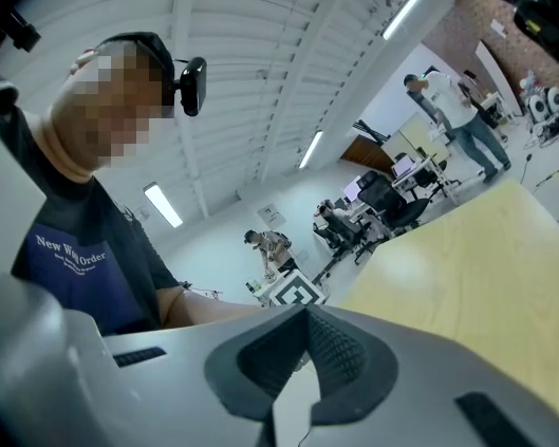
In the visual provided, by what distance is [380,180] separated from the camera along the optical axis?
175.4cm

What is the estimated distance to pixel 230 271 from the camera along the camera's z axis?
10.074 feet

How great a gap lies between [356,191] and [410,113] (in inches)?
203.64

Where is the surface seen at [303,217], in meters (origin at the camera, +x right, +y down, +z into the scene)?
(0.593, -0.159, 3.884)

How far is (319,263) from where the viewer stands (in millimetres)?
3483

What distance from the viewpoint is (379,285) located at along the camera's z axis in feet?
1.275

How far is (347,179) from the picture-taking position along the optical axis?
16.126 feet

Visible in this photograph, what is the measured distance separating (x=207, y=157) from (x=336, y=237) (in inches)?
114.43

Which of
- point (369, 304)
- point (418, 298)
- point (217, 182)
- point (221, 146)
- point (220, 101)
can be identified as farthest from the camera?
point (217, 182)

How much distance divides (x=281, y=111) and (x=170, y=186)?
6.641ft

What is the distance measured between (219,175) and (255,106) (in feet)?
4.478

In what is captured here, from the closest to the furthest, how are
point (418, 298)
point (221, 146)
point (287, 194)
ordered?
point (418, 298) → point (221, 146) → point (287, 194)

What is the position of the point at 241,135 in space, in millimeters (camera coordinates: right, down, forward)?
(-625, -1374, 2363)

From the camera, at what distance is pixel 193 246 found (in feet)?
10.140

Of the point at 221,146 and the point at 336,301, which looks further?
the point at 221,146

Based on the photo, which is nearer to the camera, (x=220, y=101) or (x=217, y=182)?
(x=220, y=101)

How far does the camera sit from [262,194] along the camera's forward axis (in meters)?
3.847

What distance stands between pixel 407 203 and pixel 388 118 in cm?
540.1

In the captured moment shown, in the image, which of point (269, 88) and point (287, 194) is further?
point (287, 194)

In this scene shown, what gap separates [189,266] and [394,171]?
155.89 inches

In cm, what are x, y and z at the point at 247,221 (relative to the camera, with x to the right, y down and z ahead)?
(-70.2, -4.8, 354.4)

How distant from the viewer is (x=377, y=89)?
2429 millimetres

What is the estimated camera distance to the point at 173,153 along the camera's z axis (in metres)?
1.839
